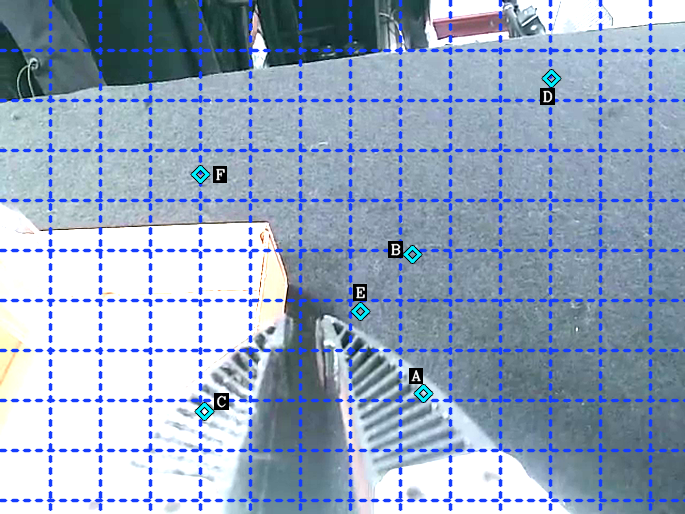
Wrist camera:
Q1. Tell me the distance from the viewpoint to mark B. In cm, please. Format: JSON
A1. {"answer_cm": 28.2}

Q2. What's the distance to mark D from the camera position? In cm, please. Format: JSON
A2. {"answer_cm": 36.0}

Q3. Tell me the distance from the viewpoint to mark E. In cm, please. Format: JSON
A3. {"answer_cm": 26.4}

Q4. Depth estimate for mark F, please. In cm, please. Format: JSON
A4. {"answer_cm": 33.8}

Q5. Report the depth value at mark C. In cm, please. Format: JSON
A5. {"answer_cm": 9.8}

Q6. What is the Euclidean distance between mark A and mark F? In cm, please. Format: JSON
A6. {"answer_cm": 27.8}

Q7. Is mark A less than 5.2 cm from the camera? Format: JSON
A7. {"answer": false}

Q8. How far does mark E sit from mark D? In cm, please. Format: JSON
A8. {"answer_cm": 23.7}

